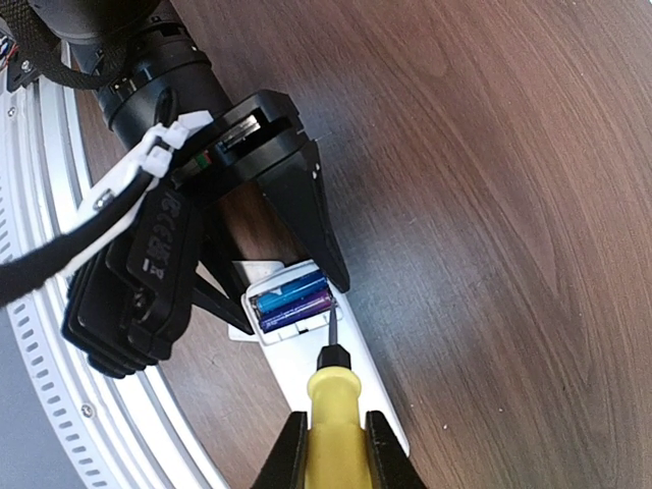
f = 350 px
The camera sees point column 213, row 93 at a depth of 13.7 centimeters.
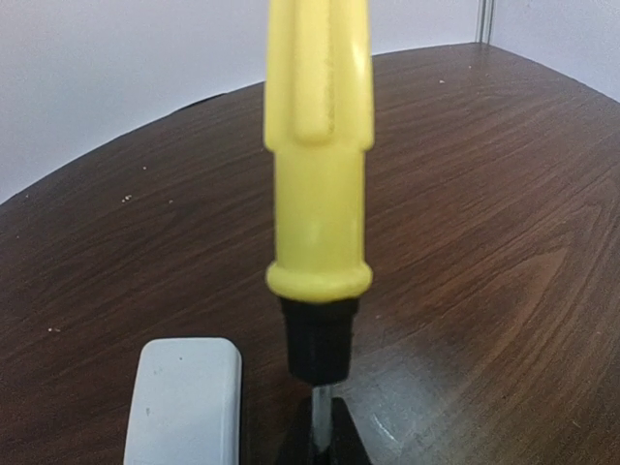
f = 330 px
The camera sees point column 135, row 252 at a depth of 22.0 centimeters.
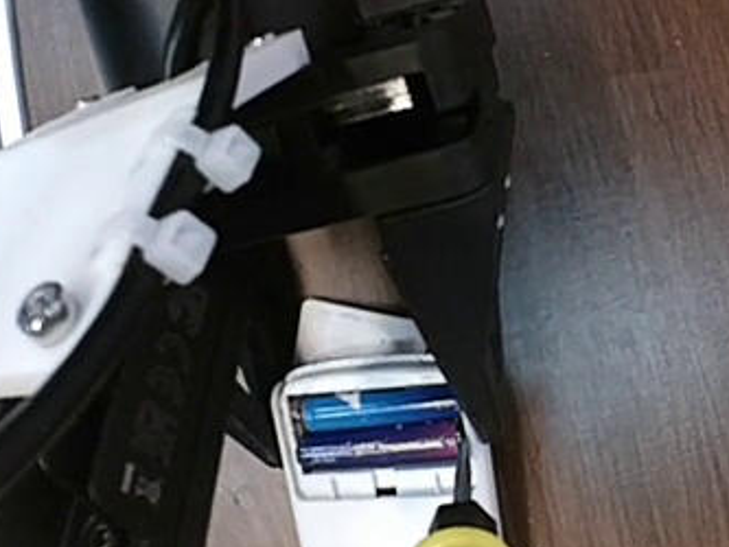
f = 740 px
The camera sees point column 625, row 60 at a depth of 19.3 centimeters.
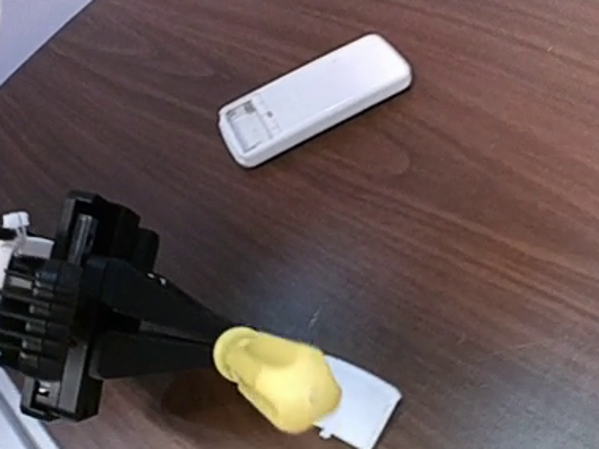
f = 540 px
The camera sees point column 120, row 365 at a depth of 20.5 centimeters.
